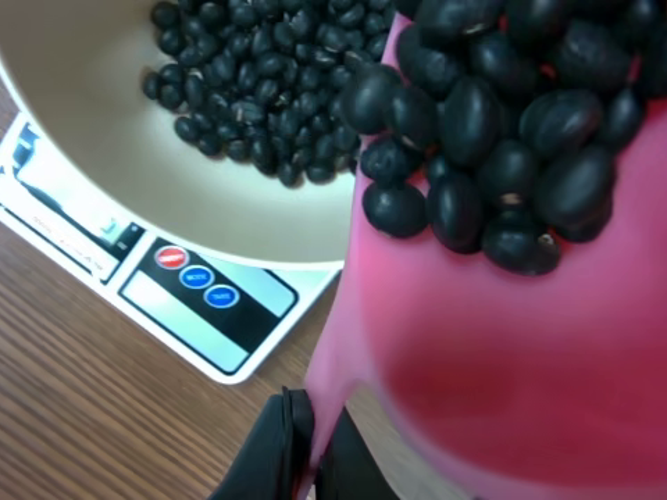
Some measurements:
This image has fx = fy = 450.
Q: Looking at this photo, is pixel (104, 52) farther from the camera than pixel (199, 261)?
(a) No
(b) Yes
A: a
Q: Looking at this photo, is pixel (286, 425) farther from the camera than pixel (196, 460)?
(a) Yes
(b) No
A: b
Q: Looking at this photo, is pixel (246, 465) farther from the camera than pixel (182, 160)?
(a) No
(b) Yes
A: a
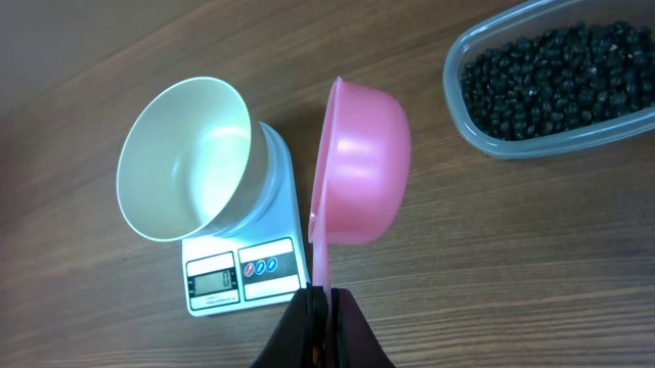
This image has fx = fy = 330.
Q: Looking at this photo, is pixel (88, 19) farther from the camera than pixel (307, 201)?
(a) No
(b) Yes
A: b
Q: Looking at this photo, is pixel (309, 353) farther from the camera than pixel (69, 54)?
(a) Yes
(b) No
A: b
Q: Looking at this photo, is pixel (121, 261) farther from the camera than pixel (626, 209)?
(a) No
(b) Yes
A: b
